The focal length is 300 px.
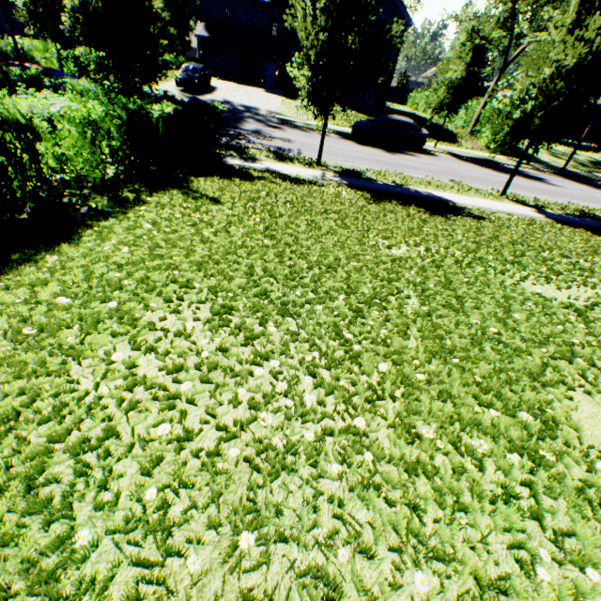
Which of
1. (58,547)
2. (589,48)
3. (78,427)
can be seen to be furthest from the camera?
(589,48)

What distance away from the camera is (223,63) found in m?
33.3

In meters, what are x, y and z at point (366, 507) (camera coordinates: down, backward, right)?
(1.17, -1.71, 0.38)

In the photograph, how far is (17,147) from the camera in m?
4.58

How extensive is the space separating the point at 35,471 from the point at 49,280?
2121 mm

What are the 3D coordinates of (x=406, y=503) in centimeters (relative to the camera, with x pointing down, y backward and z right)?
(118, -174, 61)

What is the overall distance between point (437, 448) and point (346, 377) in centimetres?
81

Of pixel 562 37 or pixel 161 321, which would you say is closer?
pixel 161 321

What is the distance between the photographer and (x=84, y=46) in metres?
9.29

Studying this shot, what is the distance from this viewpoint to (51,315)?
264 centimetres

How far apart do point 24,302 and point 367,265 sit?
3963 mm

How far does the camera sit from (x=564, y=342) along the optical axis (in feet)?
11.3

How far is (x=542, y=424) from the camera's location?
236 cm

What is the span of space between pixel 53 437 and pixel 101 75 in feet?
102

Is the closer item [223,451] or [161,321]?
[223,451]

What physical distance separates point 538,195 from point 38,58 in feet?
111

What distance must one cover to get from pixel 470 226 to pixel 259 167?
7.28 meters

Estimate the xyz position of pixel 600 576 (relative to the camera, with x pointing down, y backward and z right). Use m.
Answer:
(1.49, -1.62, 1.62)

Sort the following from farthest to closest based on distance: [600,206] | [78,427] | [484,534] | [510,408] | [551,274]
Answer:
[600,206], [551,274], [510,408], [78,427], [484,534]

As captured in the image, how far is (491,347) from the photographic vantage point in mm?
3219

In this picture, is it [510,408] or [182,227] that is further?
[182,227]

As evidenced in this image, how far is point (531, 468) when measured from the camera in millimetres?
2014

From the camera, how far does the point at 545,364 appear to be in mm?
3088
